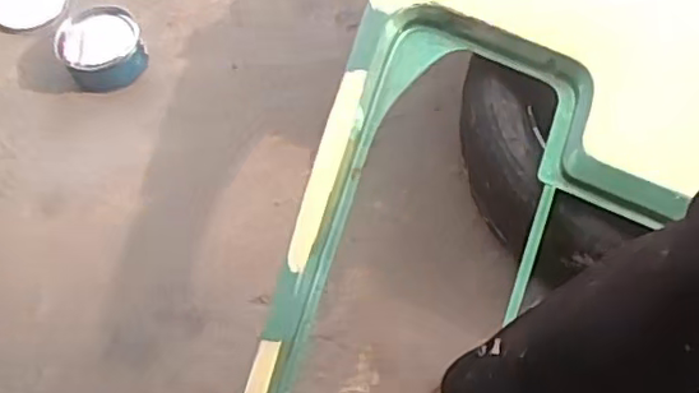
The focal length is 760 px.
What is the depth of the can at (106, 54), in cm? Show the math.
Edges: (54, 50), (147, 50)
Actual size ≈ 17.8 cm
Apparent size = 147 - 54 = 93 px
Depth = focal length × actual size / apparent size = 760 × 17.8 / 93 = 145.5 cm
